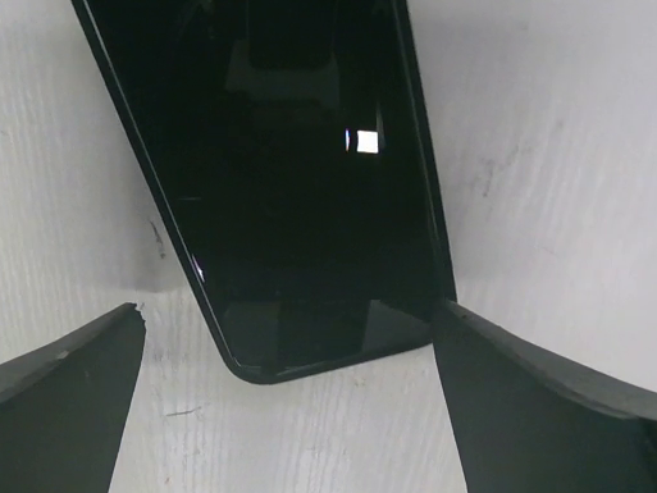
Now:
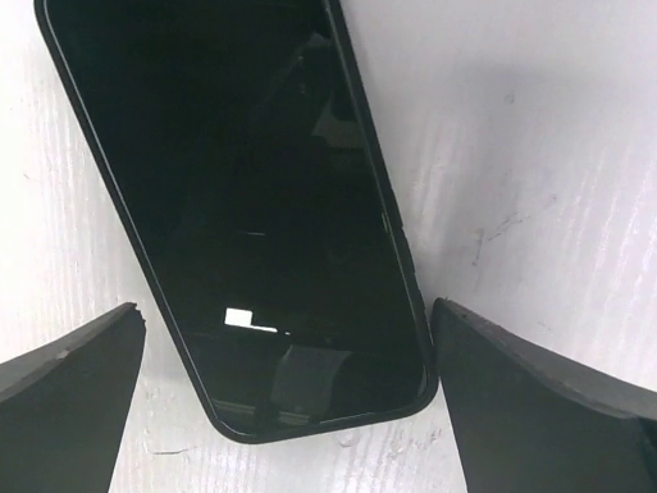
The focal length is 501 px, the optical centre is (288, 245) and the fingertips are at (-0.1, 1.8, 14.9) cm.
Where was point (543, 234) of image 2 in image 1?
[549, 160]
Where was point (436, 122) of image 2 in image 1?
[450, 59]
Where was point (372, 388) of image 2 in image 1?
[388, 325]
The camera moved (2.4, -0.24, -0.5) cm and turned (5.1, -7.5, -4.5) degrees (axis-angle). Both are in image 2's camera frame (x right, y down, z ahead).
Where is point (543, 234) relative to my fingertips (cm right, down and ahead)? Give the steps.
Same point in image 1: (549, 160)
Lens distortion: small
Corrected for the turn = (549, 160) rotated by (-5.1, 7.5, 4.5) degrees = (641, 225)
Disparity in x = 641 - 543 = 98 px
Pixels from centre = 641 - 288 = 353 px
Depth = (focal length · move right - pixels from centre · move ahead) / disparity = (501 · 2.4 - 353 · (-0.5)) / 98 = (1202.4 - (-176.5)) / 98 = 1378.9 / 98 = 14.1 cm
Right of the camera = (x - centre x) · depth / focal length = (543 - 288) · 14.1 / 501 = 7.2 cm
Down from the camera = (y - centre y) · depth / focal length = (234 - 245) · 14.1 / 501 = -0.3 cm
Offset = (right, down, depth) - fingertips = (7.2, -0.3, 14.1) - (-0.1, 1.8, 14.9) = (7.3, -2.1, -0.8) cm
Between the fingers? no
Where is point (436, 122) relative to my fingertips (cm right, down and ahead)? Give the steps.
Same point in image 1: (450, 59)
Lens distortion: small
Corrected for the turn = (450, 59) rotated by (-5.1, 7.5, 4.5) degrees = (533, 116)
Disparity in x = 533 - 436 = 97 px
Pixels from centre = 533 - 288 = 245 px
Depth = (focal length · move right - pixels from centre · move ahead) / disparity = (501 · 2.4 - 245 · (-0.5)) / 97 = (1202.4 - (-122.5)) / 97 = 1324.9 / 97 = 13.7 cm
Right of the camera = (x - centre x) · depth / focal length = (436 - 288) · 13.7 / 501 = 4.0 cm
Down from the camera = (y - centre y) · depth / focal length = (122 - 245) · 13.7 / 501 = -3.4 cm
Offset = (right, down, depth) - fingertips = (4.0, -3.4, 13.7) - (-0.1, 1.8, 14.9) = (4.1, -5.2, -1.2) cm
Between the fingers? no
